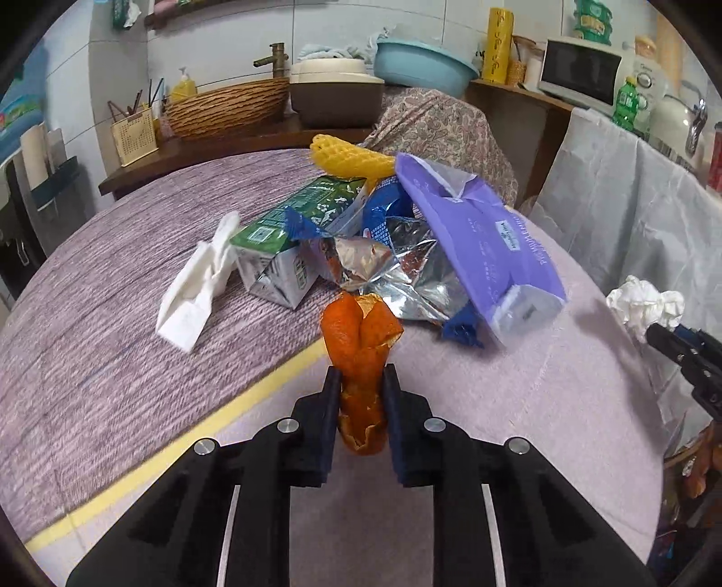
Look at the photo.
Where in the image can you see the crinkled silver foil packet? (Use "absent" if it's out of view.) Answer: (x=402, y=271)
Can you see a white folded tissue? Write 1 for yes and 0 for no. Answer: 1
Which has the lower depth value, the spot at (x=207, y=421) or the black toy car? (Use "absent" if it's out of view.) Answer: absent
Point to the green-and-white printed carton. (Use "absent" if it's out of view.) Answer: (x=285, y=243)
